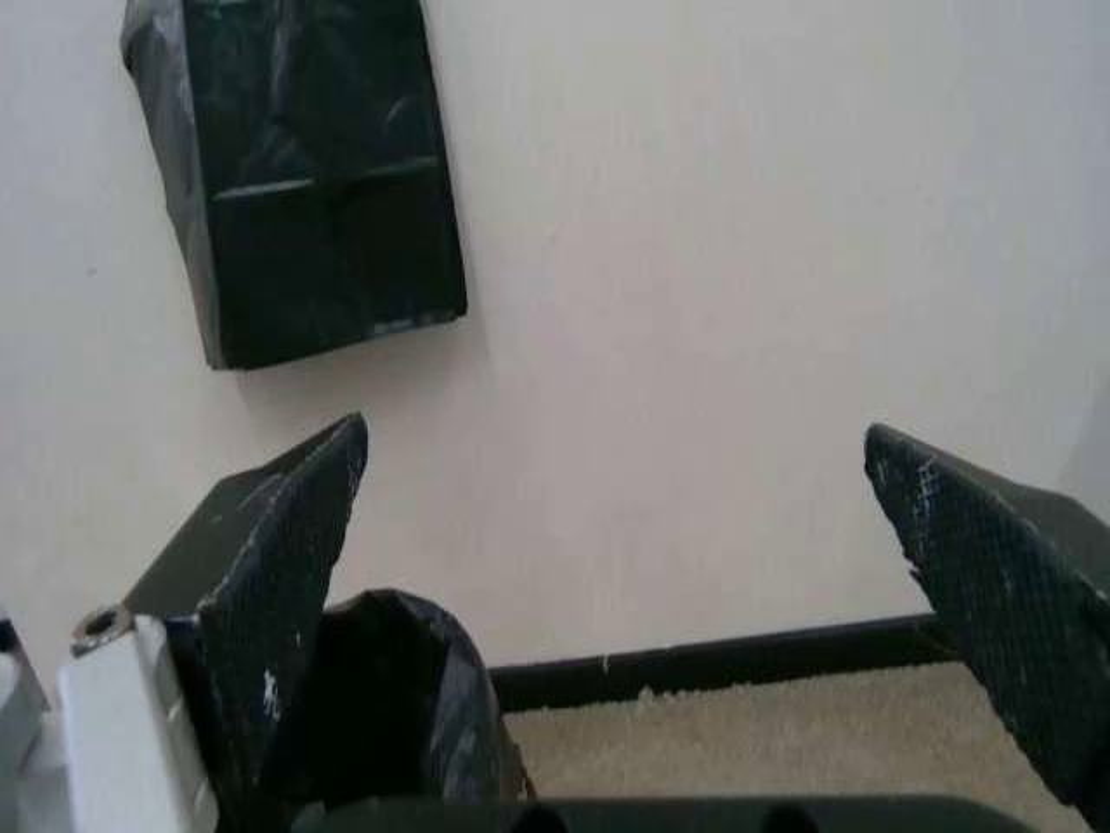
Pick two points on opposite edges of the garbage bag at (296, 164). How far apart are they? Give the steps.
Physical size ~ 27.5 cm
Endpoints: (166, 188), (442, 139)
Apparent size = sqrt((442 - 166)**2 + (188 - 139)**2) = 280 px
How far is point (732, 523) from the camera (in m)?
0.640
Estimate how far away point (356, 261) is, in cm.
52.8
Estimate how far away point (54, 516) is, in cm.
69.9
